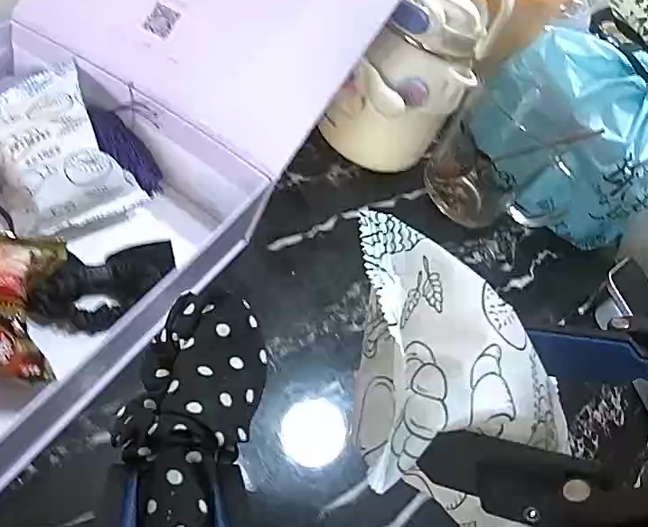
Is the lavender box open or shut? The lavender box is open.
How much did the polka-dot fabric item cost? Can't tell from the photo.
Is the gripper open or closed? It's open.
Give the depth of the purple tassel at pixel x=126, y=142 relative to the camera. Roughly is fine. about 366 mm
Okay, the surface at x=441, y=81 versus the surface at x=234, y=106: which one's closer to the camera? the surface at x=234, y=106
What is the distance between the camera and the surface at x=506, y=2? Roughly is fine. about 391 mm
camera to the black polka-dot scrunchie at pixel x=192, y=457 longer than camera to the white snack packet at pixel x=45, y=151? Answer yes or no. no
